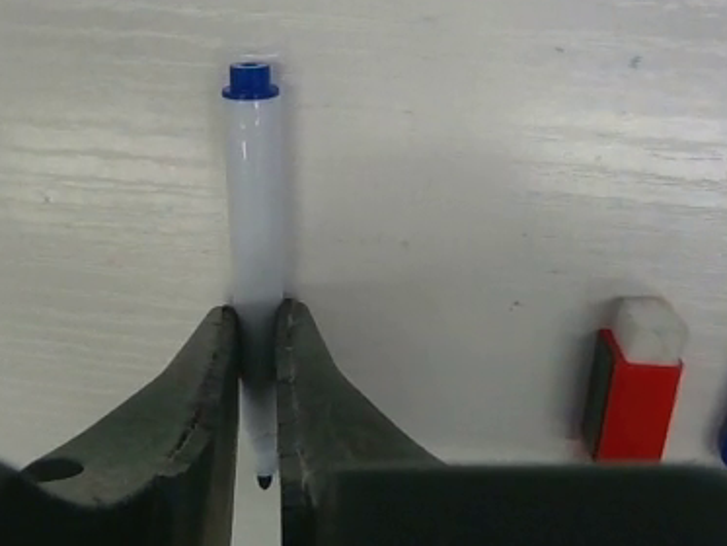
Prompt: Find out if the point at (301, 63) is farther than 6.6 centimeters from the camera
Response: yes

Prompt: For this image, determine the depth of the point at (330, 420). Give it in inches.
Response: 3.5 inches

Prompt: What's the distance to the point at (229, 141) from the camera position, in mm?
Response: 132 millimeters

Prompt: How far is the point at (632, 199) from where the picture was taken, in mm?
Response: 136 millimeters

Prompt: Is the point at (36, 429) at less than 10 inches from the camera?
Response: yes

